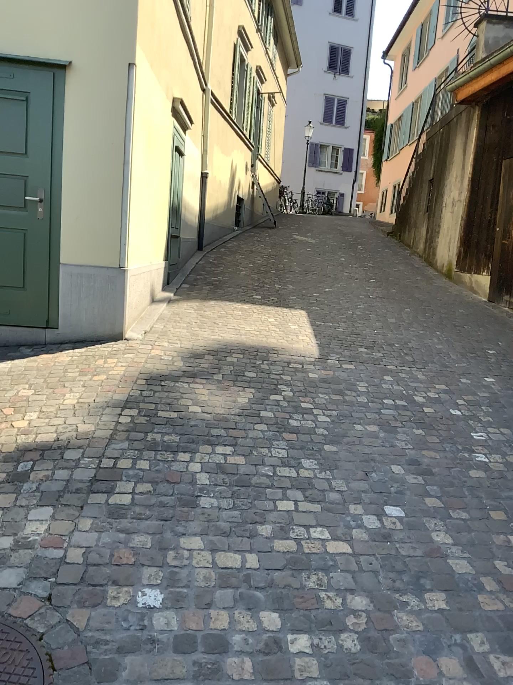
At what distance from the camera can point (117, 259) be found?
191 inches

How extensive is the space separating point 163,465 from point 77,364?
1714mm

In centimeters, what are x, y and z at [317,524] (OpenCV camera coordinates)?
(28, 85, 263)

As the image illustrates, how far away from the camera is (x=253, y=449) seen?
326 centimetres

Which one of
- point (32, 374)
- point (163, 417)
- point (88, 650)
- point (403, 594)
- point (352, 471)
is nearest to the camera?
point (88, 650)

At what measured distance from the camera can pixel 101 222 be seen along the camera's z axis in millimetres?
4766

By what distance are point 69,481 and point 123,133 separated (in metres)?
3.11

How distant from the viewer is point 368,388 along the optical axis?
4.46 meters

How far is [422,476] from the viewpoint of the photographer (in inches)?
124

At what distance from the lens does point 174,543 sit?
2.39m

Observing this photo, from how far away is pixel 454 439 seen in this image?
3.70 metres

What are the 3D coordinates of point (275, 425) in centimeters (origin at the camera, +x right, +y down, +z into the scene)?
(11, 54, 362)

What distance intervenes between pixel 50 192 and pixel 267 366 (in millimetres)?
2273

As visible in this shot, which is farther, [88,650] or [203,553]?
[203,553]

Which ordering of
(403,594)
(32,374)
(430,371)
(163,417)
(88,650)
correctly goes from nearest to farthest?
(88,650), (403,594), (163,417), (32,374), (430,371)

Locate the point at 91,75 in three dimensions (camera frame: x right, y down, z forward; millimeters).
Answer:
(-1343, -2135, 4582)

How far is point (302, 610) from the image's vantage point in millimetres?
2096

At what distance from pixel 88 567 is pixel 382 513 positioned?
4.53ft

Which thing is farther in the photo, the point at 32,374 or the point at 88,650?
the point at 32,374

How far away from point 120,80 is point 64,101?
19.6 inches

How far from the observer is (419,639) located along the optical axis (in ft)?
6.63

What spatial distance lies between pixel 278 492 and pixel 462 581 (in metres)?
0.93

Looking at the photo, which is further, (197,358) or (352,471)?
(197,358)
